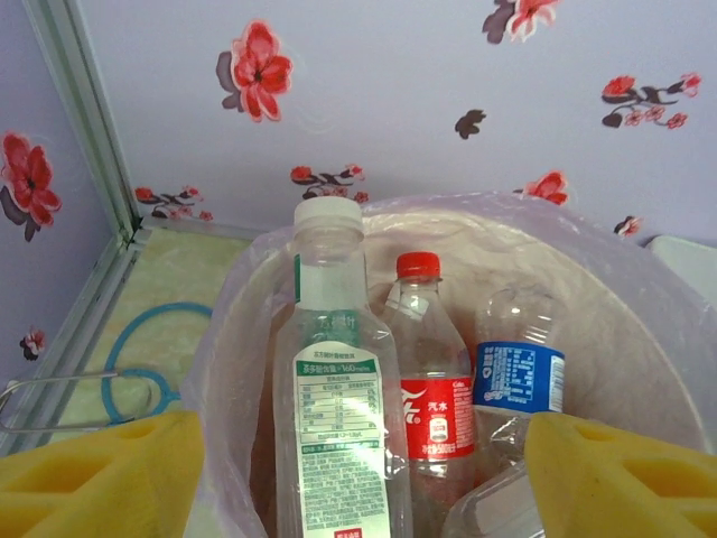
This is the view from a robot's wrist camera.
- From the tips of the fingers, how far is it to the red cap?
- roughly 8.3 in
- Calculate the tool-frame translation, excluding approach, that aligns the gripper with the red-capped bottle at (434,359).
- Move 1.7 in to the right and 4.3 in down.
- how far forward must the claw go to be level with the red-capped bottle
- Roughly 5.6 in.
